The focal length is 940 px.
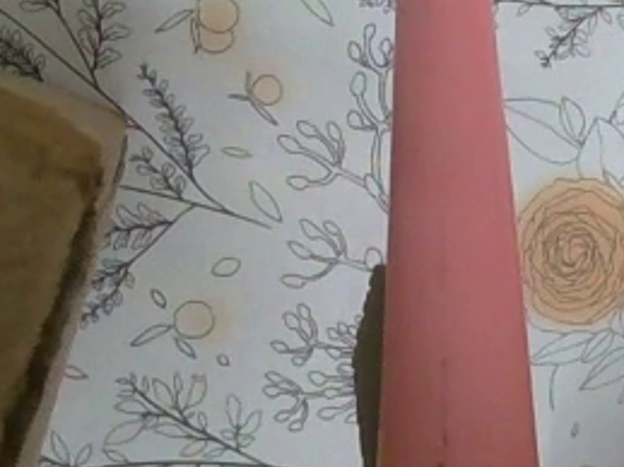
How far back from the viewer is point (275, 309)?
0.740ft

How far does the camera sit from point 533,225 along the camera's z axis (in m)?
0.23

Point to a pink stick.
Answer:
(454, 126)

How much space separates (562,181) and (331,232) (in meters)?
0.06

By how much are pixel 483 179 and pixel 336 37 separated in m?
0.14

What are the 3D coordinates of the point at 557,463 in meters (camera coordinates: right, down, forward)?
(0.065, 0.061, 0.246)

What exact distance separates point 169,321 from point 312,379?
36 mm

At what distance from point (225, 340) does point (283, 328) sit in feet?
0.04

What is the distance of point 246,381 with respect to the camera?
0.744 ft

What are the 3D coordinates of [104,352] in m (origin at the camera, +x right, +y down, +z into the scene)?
(-0.045, 0.026, 0.220)

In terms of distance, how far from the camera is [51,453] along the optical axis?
0.22 meters

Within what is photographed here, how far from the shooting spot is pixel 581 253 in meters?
0.24

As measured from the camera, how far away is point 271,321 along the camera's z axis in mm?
226

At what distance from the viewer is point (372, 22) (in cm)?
22.1

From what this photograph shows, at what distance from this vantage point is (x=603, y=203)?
0.24 meters
